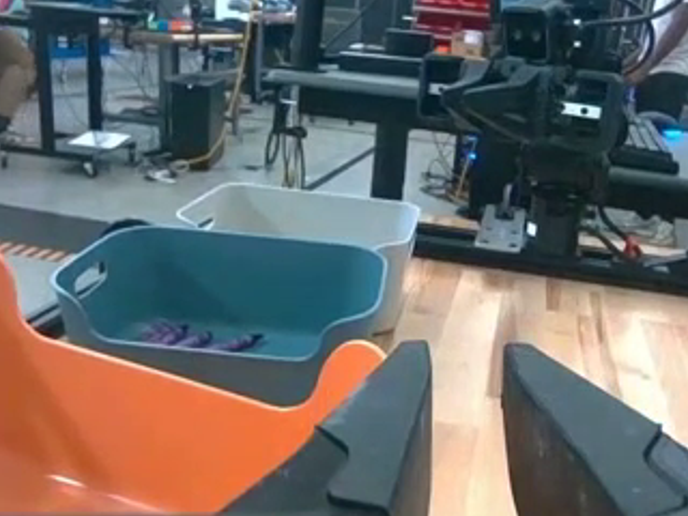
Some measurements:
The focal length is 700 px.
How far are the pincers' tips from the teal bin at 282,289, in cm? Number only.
44.2
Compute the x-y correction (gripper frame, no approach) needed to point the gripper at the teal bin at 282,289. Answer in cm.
left 10.7 and down 15.6
